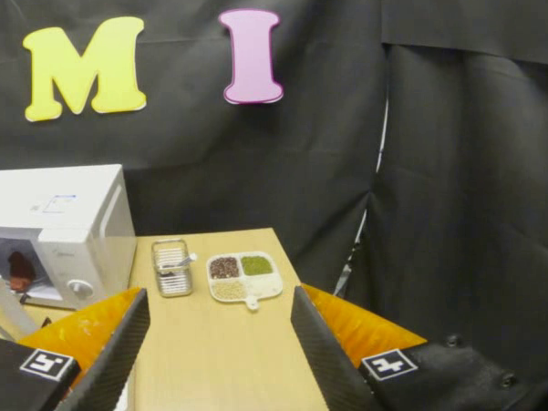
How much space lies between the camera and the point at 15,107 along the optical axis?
0.51 m

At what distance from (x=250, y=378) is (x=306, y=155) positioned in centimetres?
70.5

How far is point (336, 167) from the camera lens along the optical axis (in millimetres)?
942

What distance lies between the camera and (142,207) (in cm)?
80.5

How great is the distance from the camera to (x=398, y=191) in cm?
93.0

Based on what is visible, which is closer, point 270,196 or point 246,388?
point 246,388

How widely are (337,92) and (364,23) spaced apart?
11.47 inches

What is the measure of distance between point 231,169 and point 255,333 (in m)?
0.52

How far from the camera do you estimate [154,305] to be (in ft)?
1.72

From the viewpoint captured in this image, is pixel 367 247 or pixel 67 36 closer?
pixel 67 36

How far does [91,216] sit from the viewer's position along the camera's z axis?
1.274 ft

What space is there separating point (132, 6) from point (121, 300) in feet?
2.65

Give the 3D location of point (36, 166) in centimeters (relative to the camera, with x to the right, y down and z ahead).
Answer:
(-66.0, -11.2, 61.9)

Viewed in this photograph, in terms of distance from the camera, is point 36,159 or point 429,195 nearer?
point 36,159

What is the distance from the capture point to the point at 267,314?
0.54 meters

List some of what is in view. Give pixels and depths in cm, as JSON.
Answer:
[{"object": "wooden table", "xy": [219, 373], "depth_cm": 40.5}, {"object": "small metal basket", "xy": [171, 268], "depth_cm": 57.3}, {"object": "microwave", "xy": [46, 209], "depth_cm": 38.0}]

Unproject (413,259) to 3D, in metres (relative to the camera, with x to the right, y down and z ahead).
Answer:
(0.473, 0.209, 0.886)

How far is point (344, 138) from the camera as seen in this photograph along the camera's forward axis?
0.90 meters
